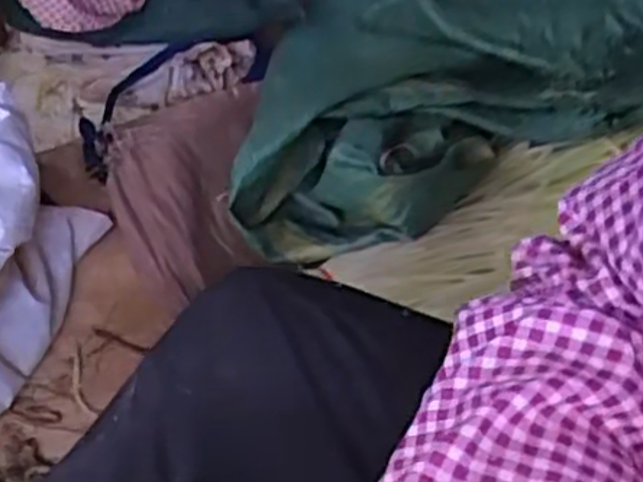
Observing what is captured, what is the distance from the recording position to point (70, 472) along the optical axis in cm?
54.9

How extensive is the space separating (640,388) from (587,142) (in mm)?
755

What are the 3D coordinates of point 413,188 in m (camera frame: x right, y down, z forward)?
(0.086, -0.051, 0.933)

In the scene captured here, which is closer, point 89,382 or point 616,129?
point 89,382

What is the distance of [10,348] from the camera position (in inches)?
34.18

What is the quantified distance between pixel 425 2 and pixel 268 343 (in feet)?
2.596

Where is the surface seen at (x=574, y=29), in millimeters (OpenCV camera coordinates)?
(270, -232, 1089)

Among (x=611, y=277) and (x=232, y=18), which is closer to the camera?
(x=611, y=277)

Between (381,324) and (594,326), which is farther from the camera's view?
(381,324)

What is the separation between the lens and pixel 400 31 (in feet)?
3.708

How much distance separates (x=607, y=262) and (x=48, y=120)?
94.6cm

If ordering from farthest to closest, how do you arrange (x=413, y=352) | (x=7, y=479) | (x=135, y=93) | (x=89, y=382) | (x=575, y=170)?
1. (x=135, y=93)
2. (x=575, y=170)
3. (x=89, y=382)
4. (x=7, y=479)
5. (x=413, y=352)

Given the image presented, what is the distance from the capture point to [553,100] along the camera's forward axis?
105.2cm

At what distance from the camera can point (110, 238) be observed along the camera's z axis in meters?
0.989

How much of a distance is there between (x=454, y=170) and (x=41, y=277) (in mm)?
438

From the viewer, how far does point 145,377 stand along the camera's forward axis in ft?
1.643

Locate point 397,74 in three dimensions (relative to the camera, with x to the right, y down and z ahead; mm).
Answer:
(79, -184, 1047)

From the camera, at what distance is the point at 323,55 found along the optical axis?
1112 mm

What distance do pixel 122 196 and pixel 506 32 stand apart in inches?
18.58

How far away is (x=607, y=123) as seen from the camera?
3.478ft

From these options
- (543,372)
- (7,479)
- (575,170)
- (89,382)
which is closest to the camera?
(543,372)

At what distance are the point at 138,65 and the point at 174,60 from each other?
0.052 meters

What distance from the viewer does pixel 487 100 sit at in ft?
3.444
